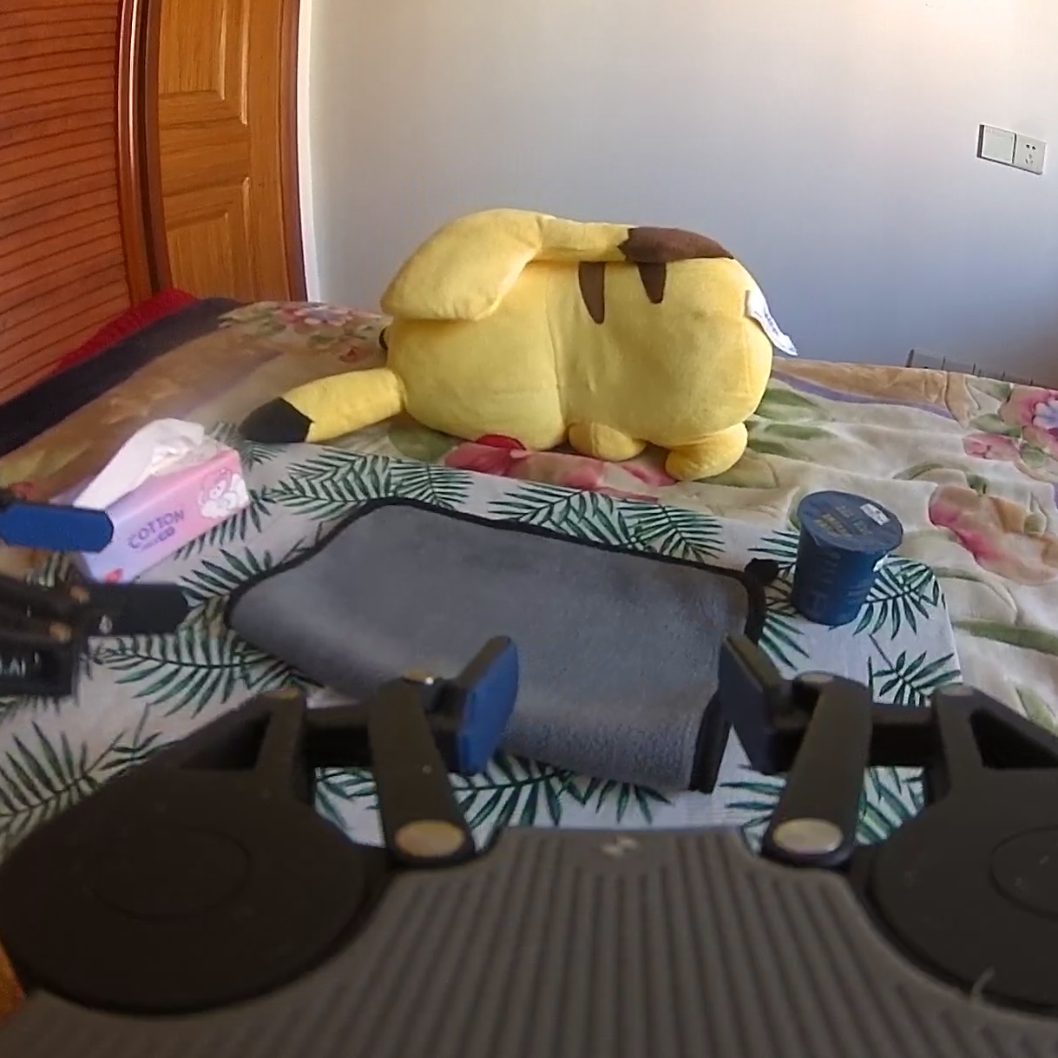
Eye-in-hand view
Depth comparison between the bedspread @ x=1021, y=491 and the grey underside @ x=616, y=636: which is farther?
bedspread
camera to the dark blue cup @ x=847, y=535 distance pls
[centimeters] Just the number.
36.7
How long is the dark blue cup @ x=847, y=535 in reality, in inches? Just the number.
3.3
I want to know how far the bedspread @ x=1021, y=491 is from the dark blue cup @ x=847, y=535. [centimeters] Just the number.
35.7
